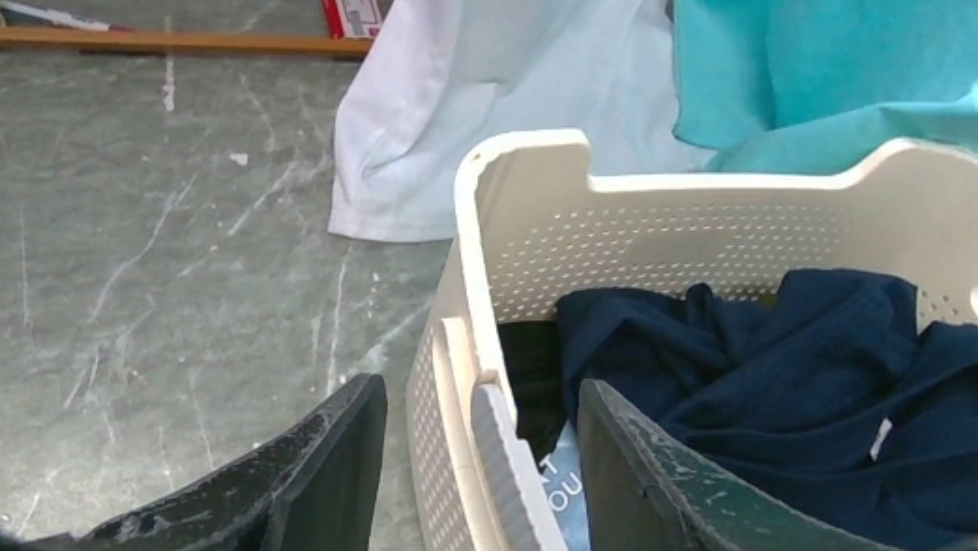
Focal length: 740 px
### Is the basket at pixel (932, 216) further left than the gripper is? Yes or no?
No.

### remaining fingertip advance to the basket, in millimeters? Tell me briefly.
267 millimeters forward.

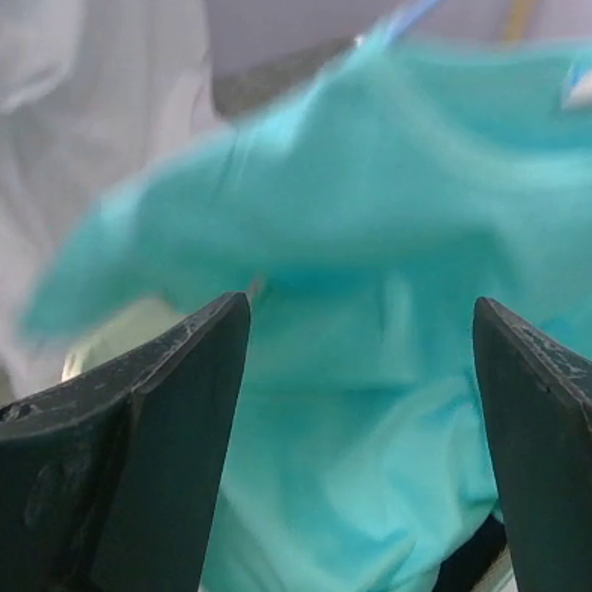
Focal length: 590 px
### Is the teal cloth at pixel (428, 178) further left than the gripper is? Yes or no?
No.

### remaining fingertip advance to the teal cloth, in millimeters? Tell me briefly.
94 millimeters forward.

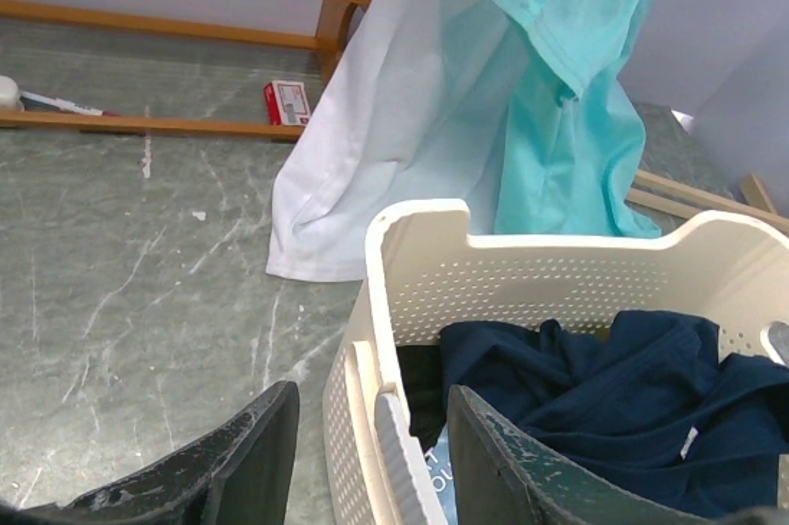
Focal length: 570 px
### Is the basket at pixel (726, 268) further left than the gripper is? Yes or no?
No.

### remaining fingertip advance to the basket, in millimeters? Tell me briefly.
260 millimeters forward.

